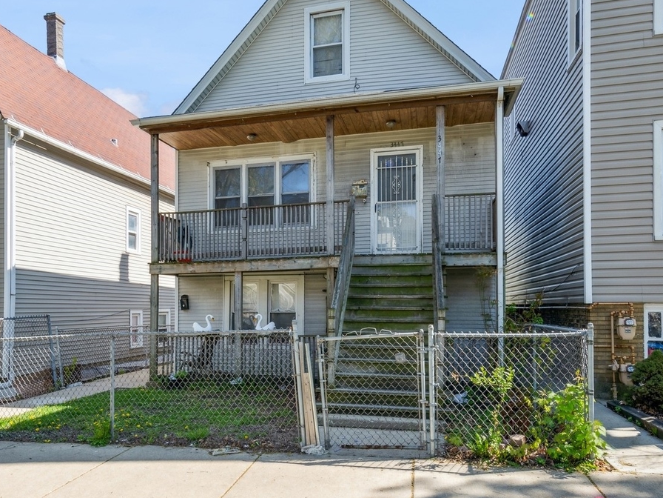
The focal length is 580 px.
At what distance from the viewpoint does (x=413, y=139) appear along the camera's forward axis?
480 inches

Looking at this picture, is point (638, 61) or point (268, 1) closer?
point (638, 61)

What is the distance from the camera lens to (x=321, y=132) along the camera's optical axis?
40.3ft

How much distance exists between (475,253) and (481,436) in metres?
4.54

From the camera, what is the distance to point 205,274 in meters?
12.9

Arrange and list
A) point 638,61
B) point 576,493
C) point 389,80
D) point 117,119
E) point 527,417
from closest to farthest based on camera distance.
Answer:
point 576,493 → point 527,417 → point 638,61 → point 389,80 → point 117,119

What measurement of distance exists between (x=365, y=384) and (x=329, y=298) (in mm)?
2634

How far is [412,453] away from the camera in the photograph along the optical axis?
6688 mm

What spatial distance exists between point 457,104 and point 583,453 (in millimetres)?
6400

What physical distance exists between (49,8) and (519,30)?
565 inches

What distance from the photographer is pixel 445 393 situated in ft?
25.5

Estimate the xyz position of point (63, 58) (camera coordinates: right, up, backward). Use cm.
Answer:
(-863, 613, -1796)

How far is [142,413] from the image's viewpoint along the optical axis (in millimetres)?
8840

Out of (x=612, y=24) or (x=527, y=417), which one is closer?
(x=527, y=417)

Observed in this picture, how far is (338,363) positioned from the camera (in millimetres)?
9028

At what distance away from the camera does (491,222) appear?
10.8m

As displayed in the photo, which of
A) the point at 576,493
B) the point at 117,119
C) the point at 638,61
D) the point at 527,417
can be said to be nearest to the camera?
the point at 576,493

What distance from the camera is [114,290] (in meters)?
16.1

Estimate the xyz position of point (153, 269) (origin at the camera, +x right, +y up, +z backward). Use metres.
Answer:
(-3.61, -0.39, -11.68)

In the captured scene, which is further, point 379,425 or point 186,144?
point 186,144

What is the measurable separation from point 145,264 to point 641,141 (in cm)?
1402

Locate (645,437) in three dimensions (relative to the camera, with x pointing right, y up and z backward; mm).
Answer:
(3726, -2217, -7306)

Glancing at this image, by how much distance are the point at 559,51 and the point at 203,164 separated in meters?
7.92
